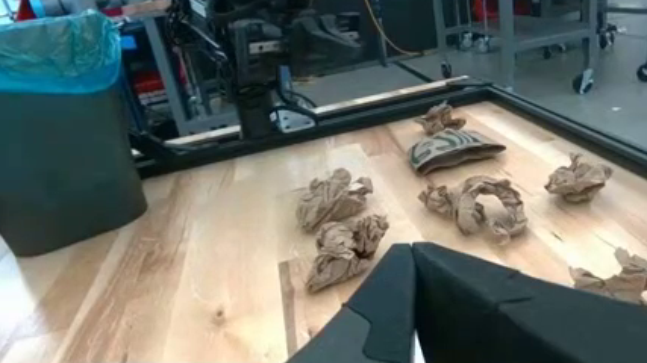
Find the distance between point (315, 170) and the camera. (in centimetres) 64.3cm.
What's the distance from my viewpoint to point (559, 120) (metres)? 0.601m.
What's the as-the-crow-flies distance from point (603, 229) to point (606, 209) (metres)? 0.037m.
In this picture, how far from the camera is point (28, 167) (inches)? 20.2in.
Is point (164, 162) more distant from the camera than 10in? Yes.
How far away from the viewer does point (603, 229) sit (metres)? 0.393m.
